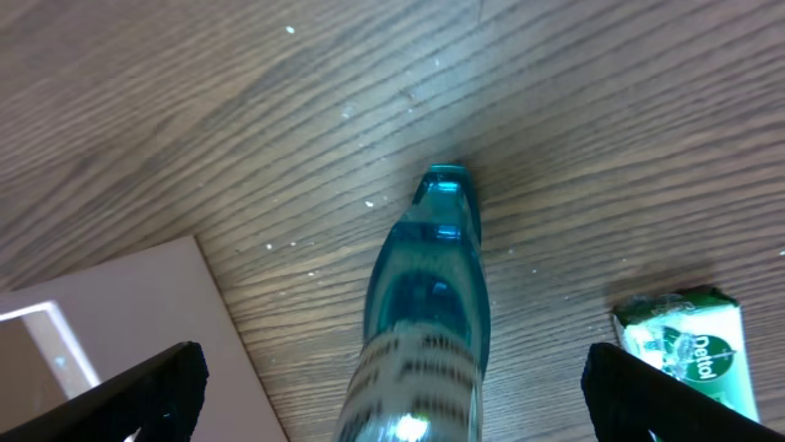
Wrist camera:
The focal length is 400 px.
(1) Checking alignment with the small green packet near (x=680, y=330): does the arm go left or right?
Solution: right
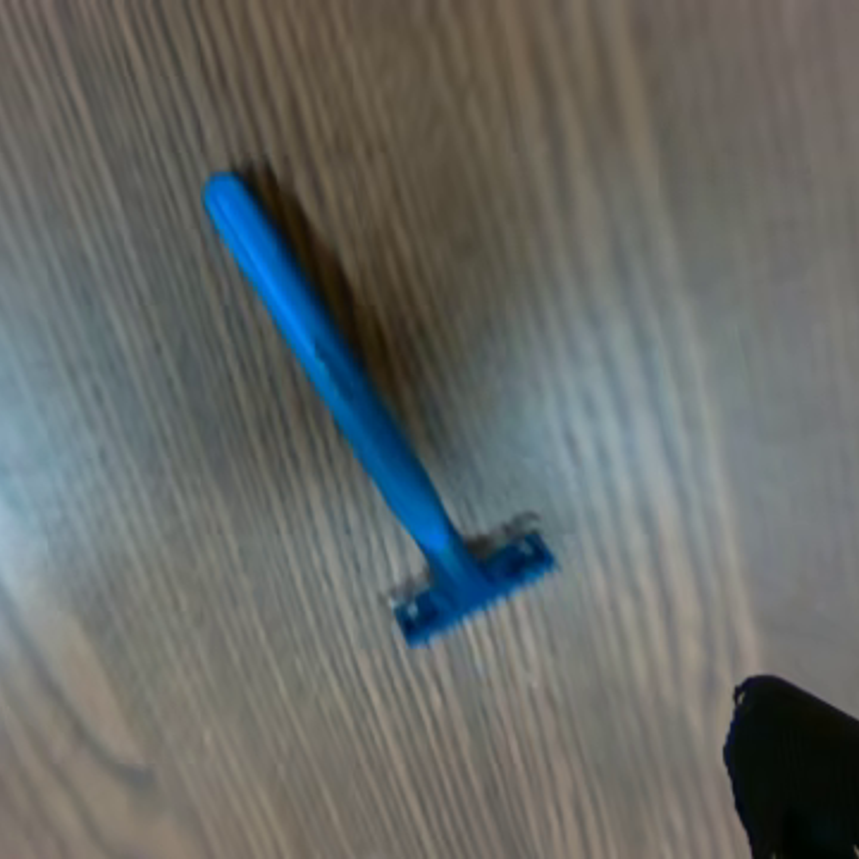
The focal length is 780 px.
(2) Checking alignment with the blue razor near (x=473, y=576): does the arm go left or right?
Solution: right
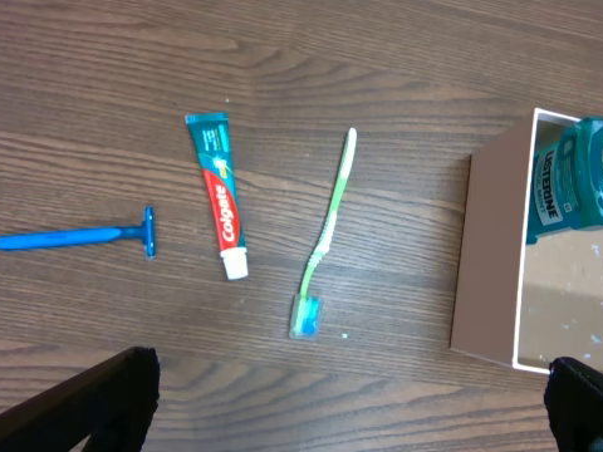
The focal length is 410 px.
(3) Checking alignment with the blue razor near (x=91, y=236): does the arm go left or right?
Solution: left
